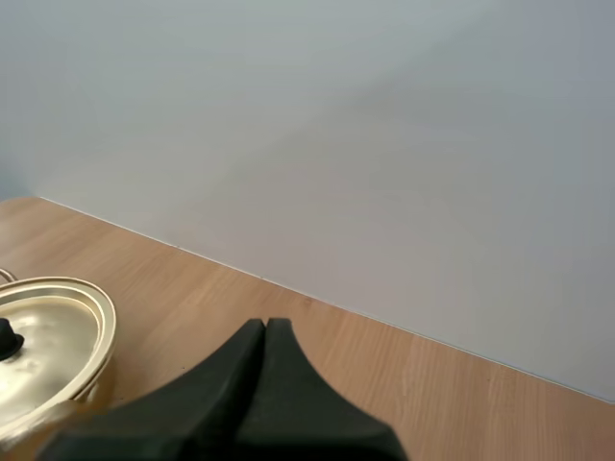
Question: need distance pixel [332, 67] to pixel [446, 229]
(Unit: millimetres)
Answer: 173 millimetres

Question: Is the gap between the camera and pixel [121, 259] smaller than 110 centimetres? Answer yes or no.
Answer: yes

